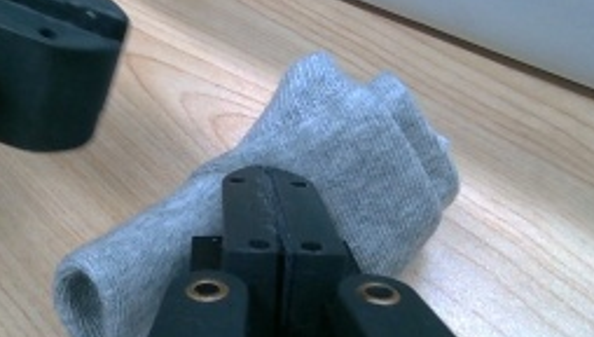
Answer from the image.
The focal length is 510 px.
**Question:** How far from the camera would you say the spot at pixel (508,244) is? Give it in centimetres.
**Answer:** Around 13.2 centimetres.

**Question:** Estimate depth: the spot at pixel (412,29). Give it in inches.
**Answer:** Around 7.1 inches.

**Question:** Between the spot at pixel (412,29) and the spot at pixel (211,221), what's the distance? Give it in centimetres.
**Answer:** Around 12.0 centimetres.

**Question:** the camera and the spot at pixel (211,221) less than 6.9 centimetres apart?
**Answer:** No.

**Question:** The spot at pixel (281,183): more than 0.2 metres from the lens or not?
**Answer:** No.

